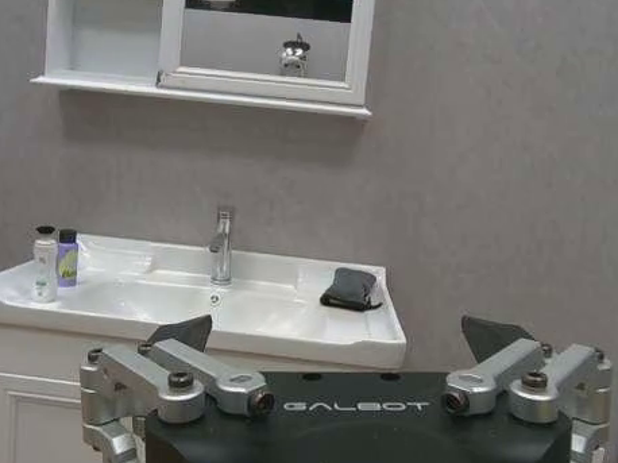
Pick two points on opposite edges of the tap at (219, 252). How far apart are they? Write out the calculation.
Physical span ~ 19.5 cm
Opposite edges: (218, 285), (222, 207)
Span in pixels = sqrt((222 - 218)**2 + (285 - 207)**2) = 78 px
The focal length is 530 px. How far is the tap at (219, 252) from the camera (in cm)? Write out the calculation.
Depth = focal length * physical span / span in pixels = 530 * 19.5 / 78 = 132.5 cm
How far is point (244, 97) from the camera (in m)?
1.203
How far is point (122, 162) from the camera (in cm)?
134.5
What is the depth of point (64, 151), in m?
1.347
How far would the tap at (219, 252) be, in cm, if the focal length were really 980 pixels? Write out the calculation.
Depth = focal length * physical span / span in pixels = 980 * 19.5 / 78 = 245.0 cm
